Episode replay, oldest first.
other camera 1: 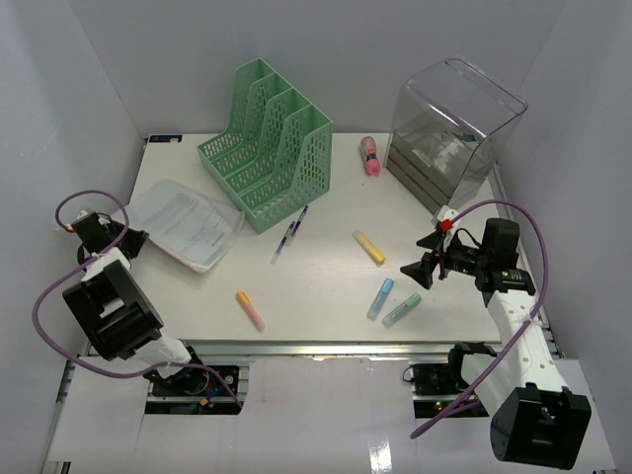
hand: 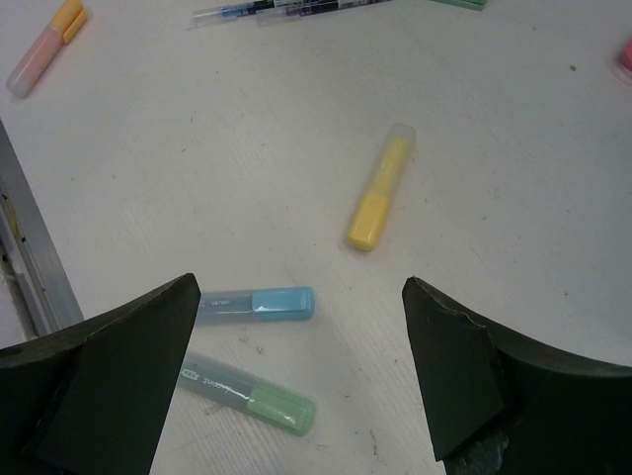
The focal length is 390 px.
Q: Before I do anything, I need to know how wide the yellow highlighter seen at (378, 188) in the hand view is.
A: 23 mm.
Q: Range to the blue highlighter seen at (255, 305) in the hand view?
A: 279 mm.
